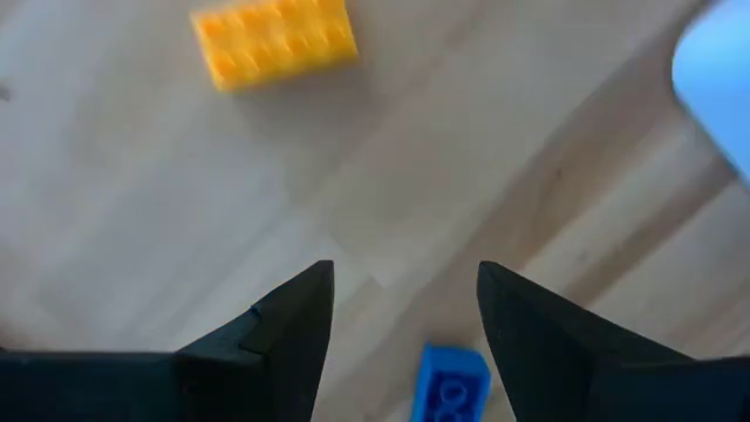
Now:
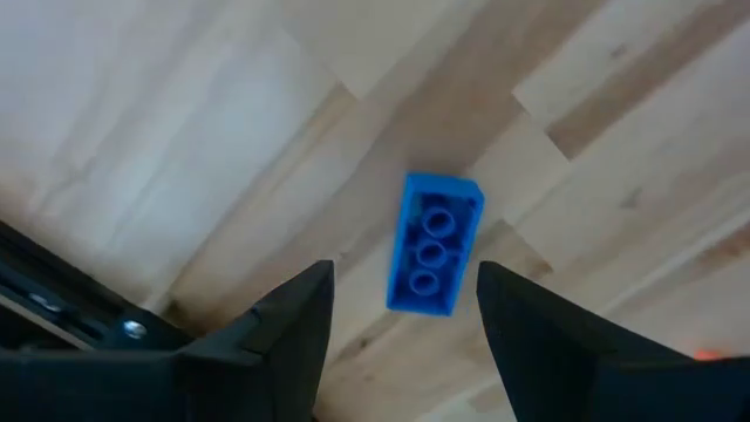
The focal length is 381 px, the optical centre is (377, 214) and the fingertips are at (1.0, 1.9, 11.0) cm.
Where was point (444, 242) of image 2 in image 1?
[458, 409]
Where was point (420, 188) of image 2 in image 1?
[436, 364]
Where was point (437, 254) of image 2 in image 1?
[453, 418]
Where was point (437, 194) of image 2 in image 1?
[452, 371]
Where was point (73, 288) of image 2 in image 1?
out of view
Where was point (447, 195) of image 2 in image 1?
[459, 371]
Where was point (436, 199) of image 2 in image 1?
[451, 374]
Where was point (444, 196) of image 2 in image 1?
[457, 372]
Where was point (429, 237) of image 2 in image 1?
[445, 404]
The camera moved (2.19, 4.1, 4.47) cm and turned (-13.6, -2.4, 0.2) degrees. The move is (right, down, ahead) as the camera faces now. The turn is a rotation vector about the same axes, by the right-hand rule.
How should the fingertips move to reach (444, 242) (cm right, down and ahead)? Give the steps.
In image 1: (458, 409)
Lens distortion: small
With the camera's turn undone = (458, 409) rotated by (13.6, 2.4, -0.2) degrees = (468, 306)
Parallax in y = 306 − 242 = 64 px
Pixels from centre = 306 − 214 = 92 px
Depth = (focal length × move down − pixels from centre × move ahead) ÷ parallax = (381 × 4.1 − 92 × 4.47) ÷ 64 = (1562.1 − 411.24) ÷ 64 = 1150.86 ÷ 64 = 18.0 cm
Right of the camera = (x − centre x) × depth ÷ focal length = (444 − 377) × 18.0 ÷ 381 = 3.2 cm
Down from the camera = (y − centre y) × depth ÷ focal length = (242 − 214) × 18.0 ÷ 381 = 1.3 cm
Offset = (right, down, depth) − fingertips = (3.2, 1.3, 18.0) − (1.0, 1.9, 11.0) = (2.2, -0.6, 7.0) cm
Would the fingertips close on that exact spot? no
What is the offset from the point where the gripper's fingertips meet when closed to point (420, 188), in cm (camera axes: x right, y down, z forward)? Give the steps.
In image 1: (436, 364)
Lens distortion: small
With the camera's turn undone = (436, 364) rotated by (13.6, 2.4, -0.2) degrees = (449, 267)
Parallax in y = 267 − 188 = 79 px
Pixels from centre = 267 − 214 = 53 px
Depth = (focal length × move down − pixels from centre × move ahead) ÷ parallax = (381 × 4.1 − 53 × 4.47) ÷ 79 = (1562.1 − 236.91) ÷ 79 = 1325.19 ÷ 79 = 16.8 cm
Right of the camera = (x − centre x) × depth ÷ focal length = (420 − 377) × 16.8 ÷ 381 = 1.9 cm
Down from the camera = (y − centre y) × depth ÷ focal length = (188 − 214) × 16.8 ÷ 381 = -1.1 cm
Offset = (right, down, depth) − fingertips = (1.9, -1.1, 16.8) − (1.0, 1.9, 11.0) = (0.9, -3.0, 5.8) cm
Would the fingertips close on that exact spot? no
